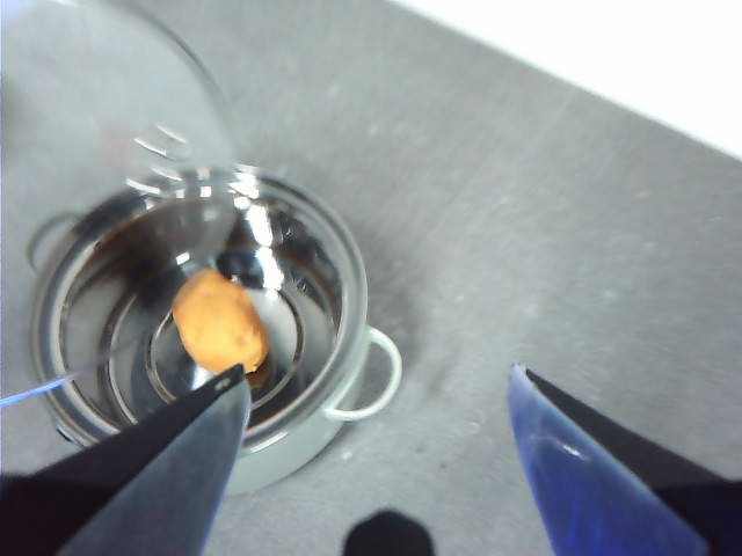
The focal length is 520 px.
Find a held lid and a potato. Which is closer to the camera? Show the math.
Held lid: at (117, 129), depth ≈ 61.7 cm
Potato: at (222, 323), depth ≈ 40.0 cm
Compare the depths: 40.0 < 61.7
Answer: potato
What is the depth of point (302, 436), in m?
0.367
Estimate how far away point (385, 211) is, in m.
0.586
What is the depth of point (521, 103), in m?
0.674
